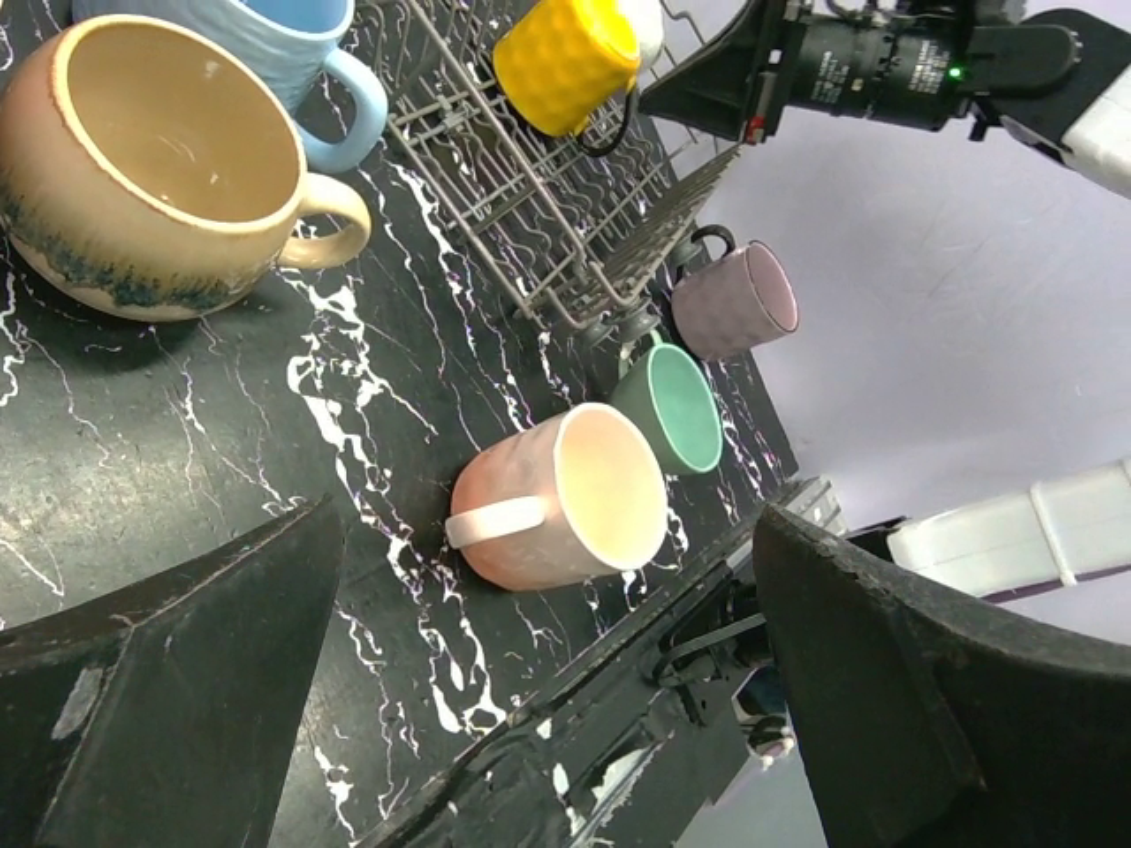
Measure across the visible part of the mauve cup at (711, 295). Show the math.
Actual size ≈ 10.8 cm
Edges: (673, 311), (782, 268)
Apparent size = √((782 - 673)² + (311 - 268)²) = 117 px
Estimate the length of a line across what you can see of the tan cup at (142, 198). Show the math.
Actual size ≈ 10.8 cm
Edges: (48, 280), (268, 91)
Apparent size = √((268 - 48)² + (280 - 91)²) = 290 px
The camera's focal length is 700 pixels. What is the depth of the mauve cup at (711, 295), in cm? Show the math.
Depth = focal length × actual size / apparent size = 700 × 10.8 / 117 = 64.6 cm
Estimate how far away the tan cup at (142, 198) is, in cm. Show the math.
Depth = focal length × actual size / apparent size = 700 × 10.8 / 290 = 26.1 cm
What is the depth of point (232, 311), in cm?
32.6
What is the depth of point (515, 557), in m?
0.347
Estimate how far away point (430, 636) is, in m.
0.350
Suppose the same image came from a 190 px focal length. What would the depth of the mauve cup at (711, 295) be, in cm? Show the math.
Depth = focal length × actual size / apparent size = 190 × 10.8 / 117 = 17.5 cm
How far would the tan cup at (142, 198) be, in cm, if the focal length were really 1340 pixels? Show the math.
Depth = focal length × actual size / apparent size = 1340 × 10.8 / 290 = 49.9 cm
